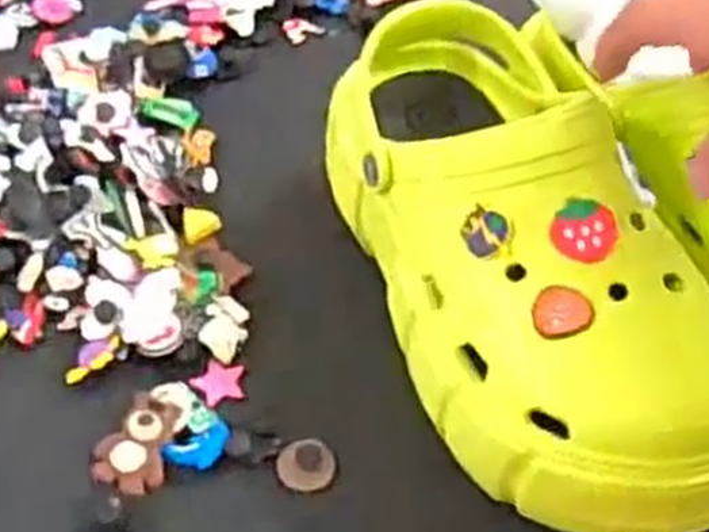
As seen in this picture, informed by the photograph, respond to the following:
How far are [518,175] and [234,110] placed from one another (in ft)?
0.751

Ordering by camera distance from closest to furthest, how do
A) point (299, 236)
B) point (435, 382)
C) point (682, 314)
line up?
1. point (682, 314)
2. point (435, 382)
3. point (299, 236)

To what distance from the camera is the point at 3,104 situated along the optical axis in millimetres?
582

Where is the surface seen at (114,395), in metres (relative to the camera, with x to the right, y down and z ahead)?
(-0.109, 0.059, 0.484)

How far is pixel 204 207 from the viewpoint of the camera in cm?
55.4

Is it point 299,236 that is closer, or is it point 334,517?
point 334,517

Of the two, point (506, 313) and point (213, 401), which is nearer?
point (506, 313)

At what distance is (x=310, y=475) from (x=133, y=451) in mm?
77

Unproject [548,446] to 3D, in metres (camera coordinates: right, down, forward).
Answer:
(0.072, 0.067, 0.409)

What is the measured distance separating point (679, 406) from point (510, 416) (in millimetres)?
62

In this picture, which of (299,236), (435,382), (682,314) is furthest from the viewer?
(299,236)

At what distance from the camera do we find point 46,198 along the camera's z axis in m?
0.538

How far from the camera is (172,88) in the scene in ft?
2.013

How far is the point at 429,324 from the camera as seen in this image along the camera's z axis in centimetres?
45.2

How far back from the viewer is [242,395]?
487 mm

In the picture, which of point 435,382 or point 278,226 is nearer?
point 435,382

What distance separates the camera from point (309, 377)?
499mm

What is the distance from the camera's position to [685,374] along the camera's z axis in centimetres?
39.8

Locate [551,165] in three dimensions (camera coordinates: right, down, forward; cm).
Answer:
(7.9, -4.0, 43.2)

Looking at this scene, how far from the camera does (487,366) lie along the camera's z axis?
425 millimetres

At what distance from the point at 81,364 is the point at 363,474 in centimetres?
13.7

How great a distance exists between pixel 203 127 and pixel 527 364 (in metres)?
0.256

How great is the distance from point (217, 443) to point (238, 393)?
1.14 inches
